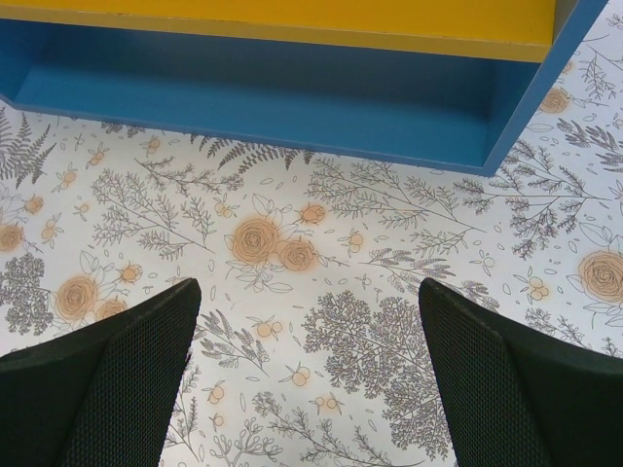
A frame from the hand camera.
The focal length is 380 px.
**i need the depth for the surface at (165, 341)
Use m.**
0.11

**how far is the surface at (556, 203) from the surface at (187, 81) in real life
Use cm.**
36

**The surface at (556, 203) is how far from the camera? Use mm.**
308

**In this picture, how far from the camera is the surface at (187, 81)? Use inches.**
15

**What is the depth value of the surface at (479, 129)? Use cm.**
33

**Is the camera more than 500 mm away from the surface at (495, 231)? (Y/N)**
N

